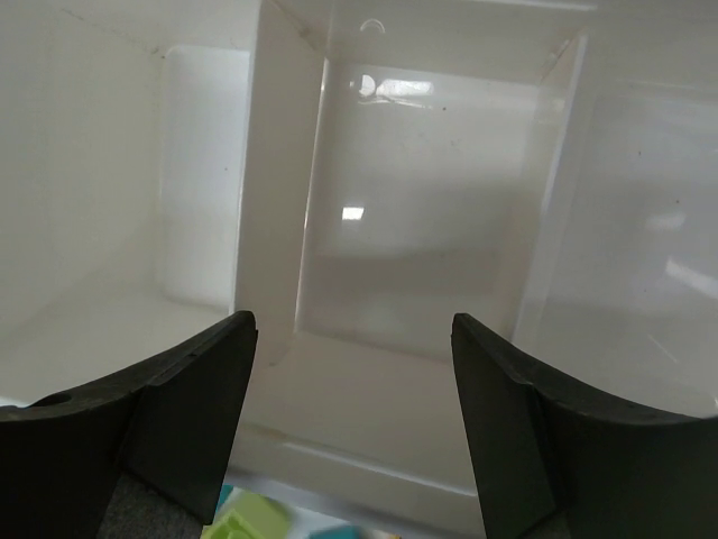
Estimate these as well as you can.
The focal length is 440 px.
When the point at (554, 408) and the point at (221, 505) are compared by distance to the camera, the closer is the point at (554, 408).
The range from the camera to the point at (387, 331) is 0.205 meters.
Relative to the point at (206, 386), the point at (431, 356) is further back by 0.095 meters.
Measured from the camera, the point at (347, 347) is 0.204 meters away.
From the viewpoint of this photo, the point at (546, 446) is 0.070 meters away.
